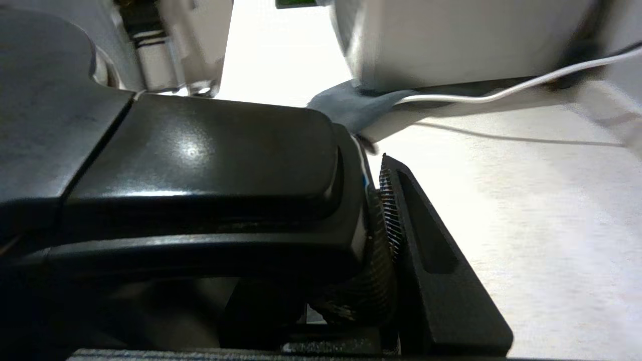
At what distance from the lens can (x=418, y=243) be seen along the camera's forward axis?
8.3cm

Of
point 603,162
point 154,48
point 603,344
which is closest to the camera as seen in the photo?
point 603,344

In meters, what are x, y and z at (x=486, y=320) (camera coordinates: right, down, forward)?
(0.034, 0.029, 0.066)

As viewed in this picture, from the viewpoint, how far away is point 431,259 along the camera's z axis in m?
0.079

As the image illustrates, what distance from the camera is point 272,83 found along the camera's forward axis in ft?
1.876

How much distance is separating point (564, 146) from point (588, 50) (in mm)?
158

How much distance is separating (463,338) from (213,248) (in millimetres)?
50

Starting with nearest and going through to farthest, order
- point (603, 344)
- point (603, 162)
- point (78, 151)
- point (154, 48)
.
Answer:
point (78, 151)
point (603, 344)
point (603, 162)
point (154, 48)

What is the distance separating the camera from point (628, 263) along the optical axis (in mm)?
338

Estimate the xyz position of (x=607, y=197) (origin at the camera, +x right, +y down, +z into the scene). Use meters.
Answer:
(0.349, 0.019, 0.396)

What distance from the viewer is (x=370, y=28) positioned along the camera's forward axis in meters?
0.423

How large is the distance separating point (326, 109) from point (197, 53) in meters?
1.299

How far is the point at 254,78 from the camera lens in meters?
0.589

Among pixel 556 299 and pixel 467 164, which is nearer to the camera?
pixel 556 299

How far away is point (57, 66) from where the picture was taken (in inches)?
2.91

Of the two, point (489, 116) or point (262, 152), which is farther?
point (489, 116)

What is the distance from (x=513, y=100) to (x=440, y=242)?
54.3 cm

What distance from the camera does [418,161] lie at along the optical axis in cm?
44.1

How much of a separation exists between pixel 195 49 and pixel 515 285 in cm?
156.9

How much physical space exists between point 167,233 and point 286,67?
59.5 centimetres

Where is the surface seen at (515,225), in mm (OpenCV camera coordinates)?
(225, 52, 377)

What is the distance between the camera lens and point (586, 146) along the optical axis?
0.453 meters

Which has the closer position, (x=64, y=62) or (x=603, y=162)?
(x=64, y=62)
